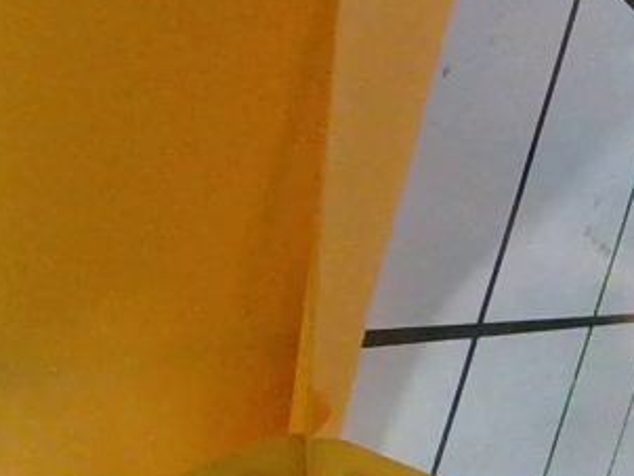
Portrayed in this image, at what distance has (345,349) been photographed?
0.548ft

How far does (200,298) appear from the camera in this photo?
0.126 metres

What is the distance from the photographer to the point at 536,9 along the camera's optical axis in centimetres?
19.2

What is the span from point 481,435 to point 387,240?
101 millimetres

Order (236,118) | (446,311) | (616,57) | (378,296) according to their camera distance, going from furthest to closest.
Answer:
(616,57) → (446,311) → (378,296) → (236,118)

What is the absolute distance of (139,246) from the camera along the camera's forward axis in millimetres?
113

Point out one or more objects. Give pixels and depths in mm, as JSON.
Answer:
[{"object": "sheet", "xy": [166, 89], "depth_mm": 108}]

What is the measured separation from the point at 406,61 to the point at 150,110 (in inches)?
2.40

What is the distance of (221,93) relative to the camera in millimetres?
116

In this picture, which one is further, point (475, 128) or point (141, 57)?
point (475, 128)

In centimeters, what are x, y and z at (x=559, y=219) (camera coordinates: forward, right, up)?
(24.4, 7.0, 0.6)

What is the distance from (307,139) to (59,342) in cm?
5.1

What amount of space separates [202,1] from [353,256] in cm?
6.5

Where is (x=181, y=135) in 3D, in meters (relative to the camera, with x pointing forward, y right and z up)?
(0.112, -0.019, 0.014)

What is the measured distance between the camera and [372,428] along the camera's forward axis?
18.9cm

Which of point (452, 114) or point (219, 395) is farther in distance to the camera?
point (452, 114)

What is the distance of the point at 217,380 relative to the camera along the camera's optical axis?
0.134 meters

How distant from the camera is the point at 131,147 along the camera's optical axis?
4.18 inches
